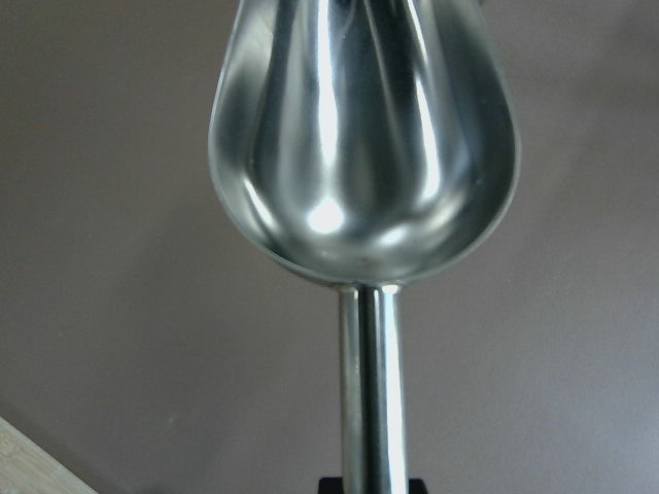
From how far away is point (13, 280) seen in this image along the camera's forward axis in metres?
0.327

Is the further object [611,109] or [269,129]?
[611,109]

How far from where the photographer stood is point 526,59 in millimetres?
364

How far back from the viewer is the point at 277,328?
1.090 feet

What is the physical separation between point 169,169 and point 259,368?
0.510ft

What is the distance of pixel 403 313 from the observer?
337mm

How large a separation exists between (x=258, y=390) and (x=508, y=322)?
0.597ft

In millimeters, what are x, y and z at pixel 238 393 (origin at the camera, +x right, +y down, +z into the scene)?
(-63, 102, 326)

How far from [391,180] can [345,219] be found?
2.1 cm

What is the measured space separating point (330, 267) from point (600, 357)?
0.282 meters

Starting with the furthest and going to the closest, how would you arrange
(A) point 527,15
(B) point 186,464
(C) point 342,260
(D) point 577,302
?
(A) point 527,15, (D) point 577,302, (B) point 186,464, (C) point 342,260

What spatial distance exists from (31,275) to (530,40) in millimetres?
404

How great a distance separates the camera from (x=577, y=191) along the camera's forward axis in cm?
35.4

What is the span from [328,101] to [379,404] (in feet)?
0.342

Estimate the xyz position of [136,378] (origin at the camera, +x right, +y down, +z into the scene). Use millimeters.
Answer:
(-132, 90, 324)

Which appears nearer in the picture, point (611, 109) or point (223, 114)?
point (223, 114)

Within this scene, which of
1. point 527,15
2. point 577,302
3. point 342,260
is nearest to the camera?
point 342,260

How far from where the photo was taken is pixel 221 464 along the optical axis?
0.320 meters

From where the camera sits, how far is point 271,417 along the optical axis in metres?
0.325

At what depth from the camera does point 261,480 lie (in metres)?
0.320

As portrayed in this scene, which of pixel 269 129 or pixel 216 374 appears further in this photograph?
pixel 216 374

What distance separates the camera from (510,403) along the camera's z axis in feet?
1.095

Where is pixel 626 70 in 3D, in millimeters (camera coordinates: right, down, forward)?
(229, -136, 367)
